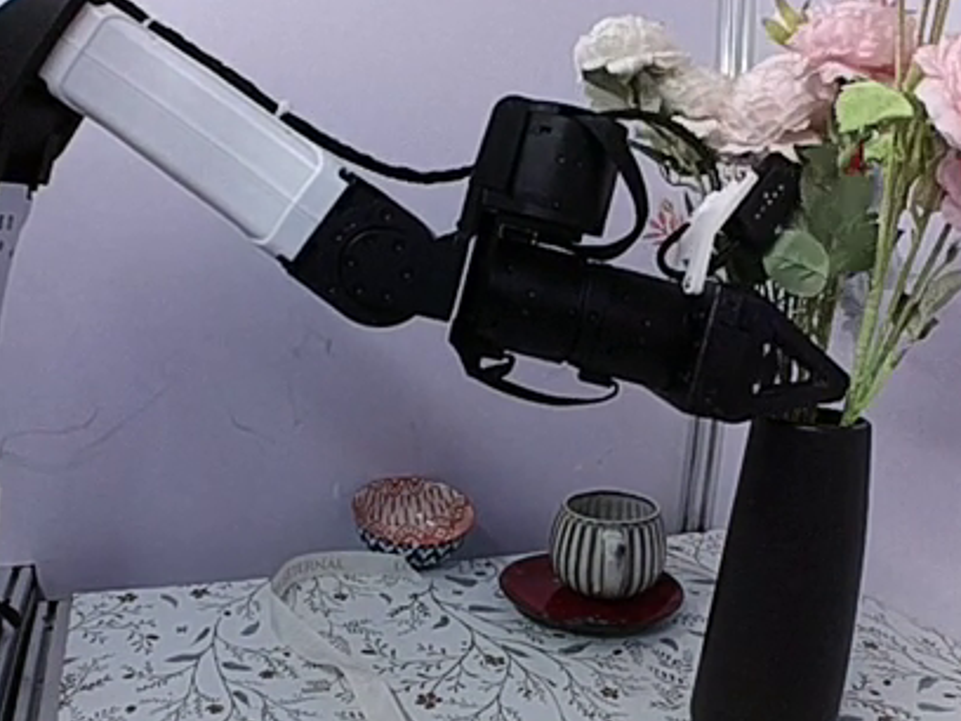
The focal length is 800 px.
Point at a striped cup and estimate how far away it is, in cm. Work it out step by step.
Position in the image: (608, 552)
Edge pixels: (552, 545), (665, 545)
Size in pixels = 665 - 552 = 113 px
True size ≈ 9.5 cm
Distance = focal length × true size / size in pixels = 800 × 9.5 / 113 = 67.3 cm
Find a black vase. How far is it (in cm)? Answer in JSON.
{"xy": [771, 677], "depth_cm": 44.4}
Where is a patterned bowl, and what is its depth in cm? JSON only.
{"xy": [411, 517], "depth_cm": 75.0}
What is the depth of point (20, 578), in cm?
63.1
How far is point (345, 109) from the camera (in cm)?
67.8
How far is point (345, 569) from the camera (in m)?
0.71
